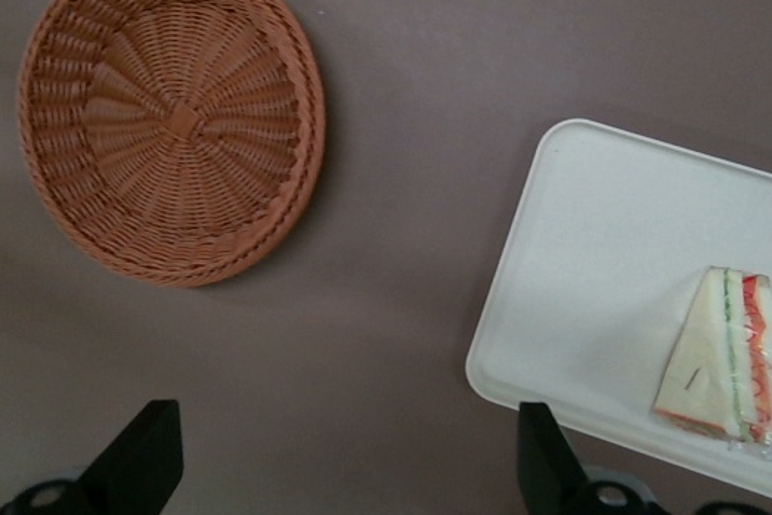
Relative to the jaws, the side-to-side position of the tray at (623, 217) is 0.210 metres right.
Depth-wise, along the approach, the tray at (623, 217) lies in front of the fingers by 0.333 metres.
